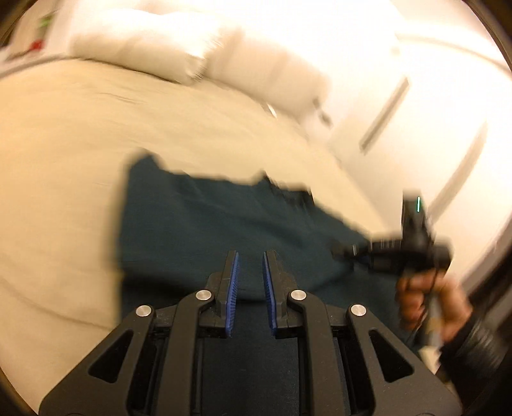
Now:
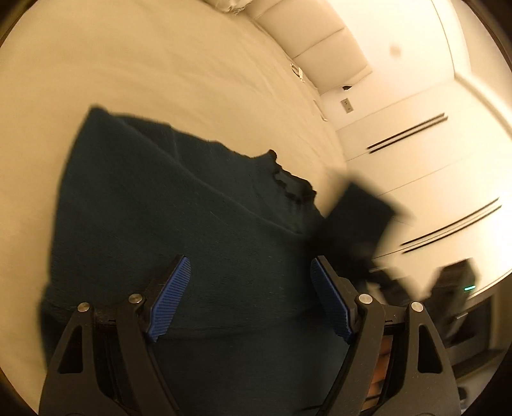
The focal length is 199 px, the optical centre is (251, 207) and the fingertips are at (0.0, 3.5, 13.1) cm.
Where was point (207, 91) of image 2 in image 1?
[204, 149]
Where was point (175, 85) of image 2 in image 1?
[179, 151]
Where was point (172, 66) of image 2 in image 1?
[169, 140]
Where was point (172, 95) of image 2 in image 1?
[180, 157]
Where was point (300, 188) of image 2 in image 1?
[297, 193]
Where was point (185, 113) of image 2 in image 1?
[193, 166]
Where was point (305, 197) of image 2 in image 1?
[305, 199]
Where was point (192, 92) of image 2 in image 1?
[193, 152]
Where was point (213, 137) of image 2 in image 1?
[218, 175]
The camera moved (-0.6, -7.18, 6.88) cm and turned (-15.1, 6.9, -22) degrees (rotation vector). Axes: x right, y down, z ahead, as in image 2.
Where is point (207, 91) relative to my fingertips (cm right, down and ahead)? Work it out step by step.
Match in image 1: (204, 149)
Lens distortion: too large to triangulate
Depth: about 25.1 cm
Right of the camera: about -6.4 cm
Down from the camera: about -16.9 cm
From the fingertips = (right, down, depth) - fingertips = (-6.4, -16.9, 25.1) - (0.0, 3.5, 13.1) = (-6.4, -20.4, 12.0) cm
Between the fingers? no
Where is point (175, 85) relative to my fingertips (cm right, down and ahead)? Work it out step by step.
Match in image 1: (179, 151)
Lens distortion: too large to triangulate
Depth: about 20.2 cm
Right of the camera: about -9.5 cm
Down from the camera: about -15.2 cm
From the fingertips = (right, down, depth) - fingertips = (-9.5, -15.2, 20.2) - (0.0, 3.5, 13.1) = (-9.5, -18.7, 7.1) cm
Between the fingers? no
